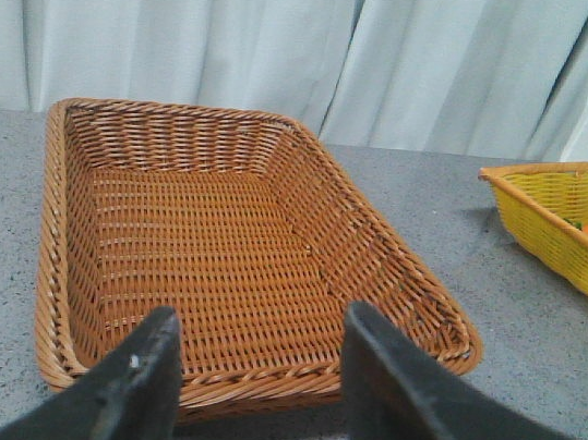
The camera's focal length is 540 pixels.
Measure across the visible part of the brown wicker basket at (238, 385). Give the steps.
True size ≈ 24.4 cm
Edge pixels: (40, 254), (435, 277)
Apparent size = sqrt((435 - 40)^2 + (277 - 254)^2) = 396 px
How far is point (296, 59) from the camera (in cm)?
60.0
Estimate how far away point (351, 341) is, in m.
0.103
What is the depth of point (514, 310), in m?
0.468
